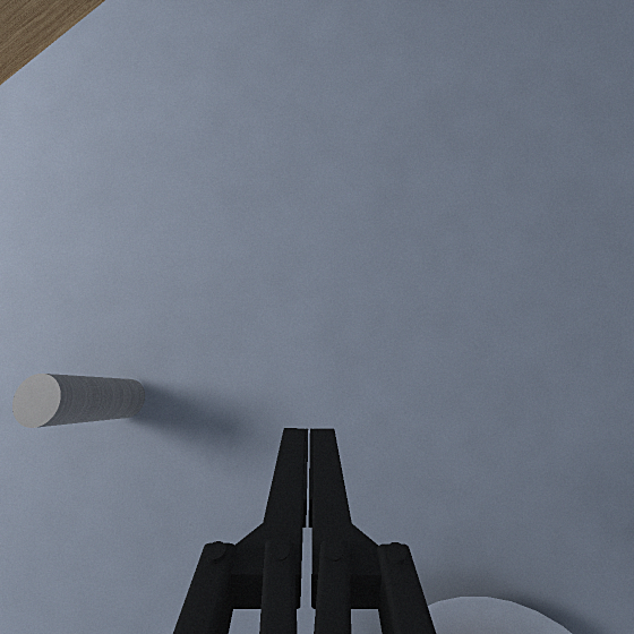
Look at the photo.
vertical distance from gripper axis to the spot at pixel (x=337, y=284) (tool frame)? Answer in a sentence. That's 3.4 cm up, gripper frame.
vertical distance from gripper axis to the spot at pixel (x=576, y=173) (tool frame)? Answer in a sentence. That's 12.4 cm up, gripper frame.
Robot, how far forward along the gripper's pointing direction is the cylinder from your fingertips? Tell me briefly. 7.3 cm or so.
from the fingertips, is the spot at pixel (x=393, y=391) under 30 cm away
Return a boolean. True
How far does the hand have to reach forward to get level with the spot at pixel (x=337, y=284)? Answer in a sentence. It's 16.1 cm.
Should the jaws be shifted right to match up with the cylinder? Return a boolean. False
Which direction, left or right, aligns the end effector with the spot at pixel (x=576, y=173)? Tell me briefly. Easy: right.
